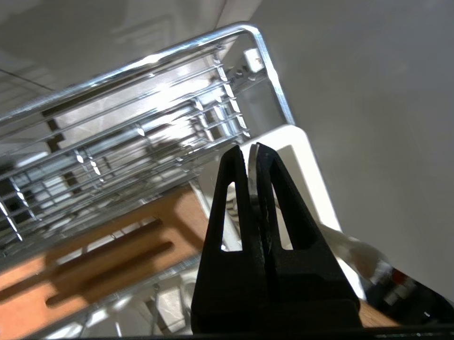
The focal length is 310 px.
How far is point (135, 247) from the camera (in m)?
0.21
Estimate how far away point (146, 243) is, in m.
0.21
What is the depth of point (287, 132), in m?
0.22
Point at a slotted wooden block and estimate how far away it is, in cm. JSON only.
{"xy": [39, 292], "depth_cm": 20.7}
